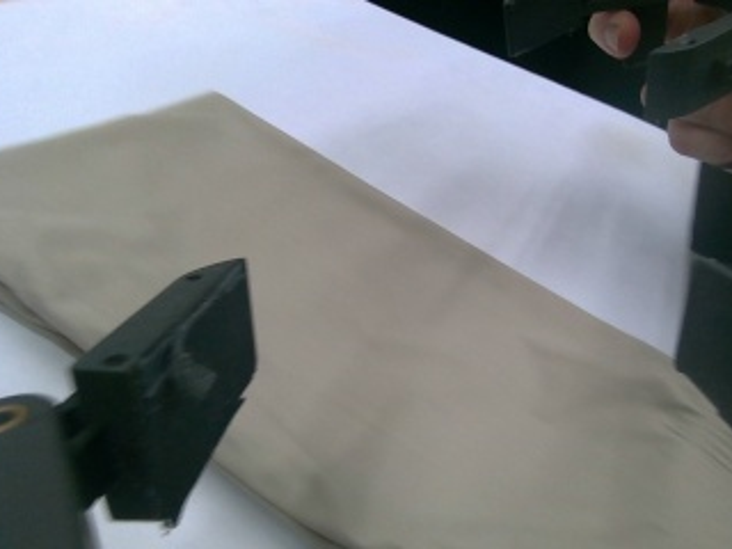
Is the cloth at pixel (387, 344) more than 10 in from where the picture was taken? Write 1 for yes and 0 for no.
0
Is the point at (282, 51) less than 10 in out from the lens? Write 1 for yes and 0 for no.
0
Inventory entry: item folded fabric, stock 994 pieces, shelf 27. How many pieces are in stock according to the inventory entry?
994 pieces
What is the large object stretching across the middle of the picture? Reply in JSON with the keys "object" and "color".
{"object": "folded cloth", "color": "beige"}
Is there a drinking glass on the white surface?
No, there is no drinking glass in view.
Is the point at (481, 108) less than 6.4 in from the camera? Write 1 for yes and 0 for no.
0
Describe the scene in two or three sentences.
A piece of beige fabric lies folded on a white surface. A dark gripper jaw reaches in from the lower left, and part of a hand shows at the upper right beside another dark piece. The area beyond the white surface is dark.
